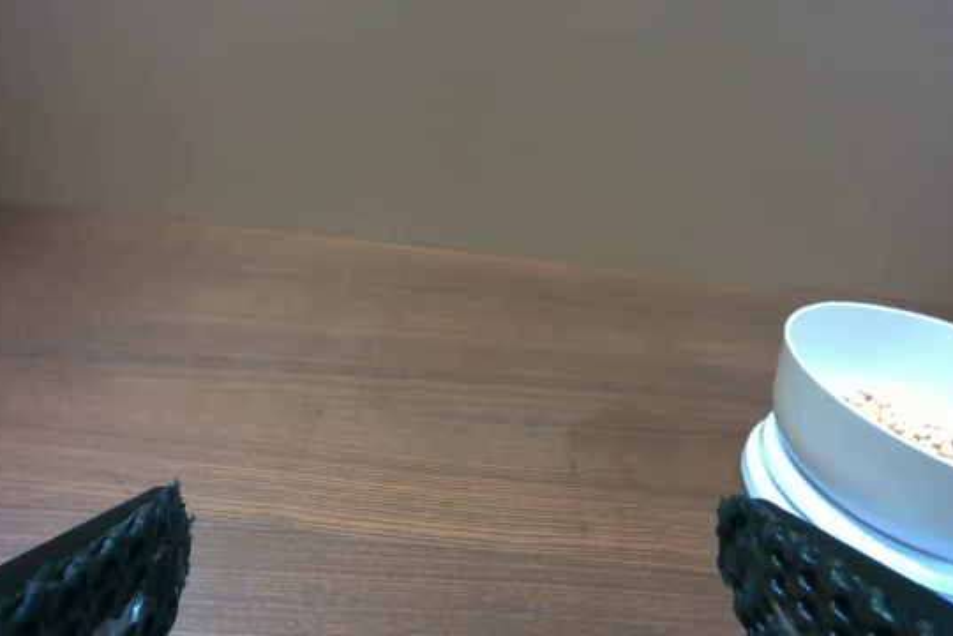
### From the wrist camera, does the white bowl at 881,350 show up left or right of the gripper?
Right.

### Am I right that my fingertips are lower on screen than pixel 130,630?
No.

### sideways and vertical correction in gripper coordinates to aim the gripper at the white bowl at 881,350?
26 centimeters right, 11 centimeters down.

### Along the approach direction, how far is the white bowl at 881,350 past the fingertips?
Around 25 centimeters.

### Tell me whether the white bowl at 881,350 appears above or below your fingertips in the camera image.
Above.

